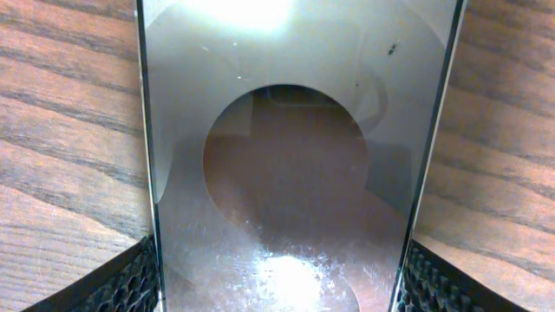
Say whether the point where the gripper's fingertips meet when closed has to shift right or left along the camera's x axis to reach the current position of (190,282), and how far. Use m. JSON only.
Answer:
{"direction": "left", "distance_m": 0.031}

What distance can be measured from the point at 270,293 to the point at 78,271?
69 mm

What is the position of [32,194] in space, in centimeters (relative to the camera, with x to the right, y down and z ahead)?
(-8.0, 1.2, 9.0)

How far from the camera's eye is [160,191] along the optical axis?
8.9 centimetres

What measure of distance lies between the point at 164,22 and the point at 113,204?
5.9 cm

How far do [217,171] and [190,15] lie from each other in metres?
0.04

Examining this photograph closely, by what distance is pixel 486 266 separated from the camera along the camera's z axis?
0.10 m

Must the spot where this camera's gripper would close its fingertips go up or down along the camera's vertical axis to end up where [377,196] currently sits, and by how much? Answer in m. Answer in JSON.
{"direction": "up", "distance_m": 0.021}

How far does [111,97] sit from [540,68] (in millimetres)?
121

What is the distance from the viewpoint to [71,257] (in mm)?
97

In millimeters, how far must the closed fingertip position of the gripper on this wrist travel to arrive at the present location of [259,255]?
6

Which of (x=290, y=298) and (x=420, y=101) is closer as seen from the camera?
(x=420, y=101)

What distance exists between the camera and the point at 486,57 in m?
0.08

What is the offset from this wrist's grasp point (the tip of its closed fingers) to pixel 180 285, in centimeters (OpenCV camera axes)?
(-3.5, 1.3, 0.5)

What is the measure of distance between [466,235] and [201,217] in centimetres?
8.9

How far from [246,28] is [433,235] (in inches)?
3.44

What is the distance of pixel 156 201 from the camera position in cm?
9.0

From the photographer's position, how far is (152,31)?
0.07 meters

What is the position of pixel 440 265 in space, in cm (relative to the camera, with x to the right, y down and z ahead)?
(4.3, 2.9, 7.4)

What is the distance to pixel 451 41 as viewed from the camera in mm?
75

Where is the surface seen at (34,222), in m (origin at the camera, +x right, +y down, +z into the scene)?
(-0.082, 0.022, 0.093)

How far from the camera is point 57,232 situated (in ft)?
0.31

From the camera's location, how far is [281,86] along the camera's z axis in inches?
3.11
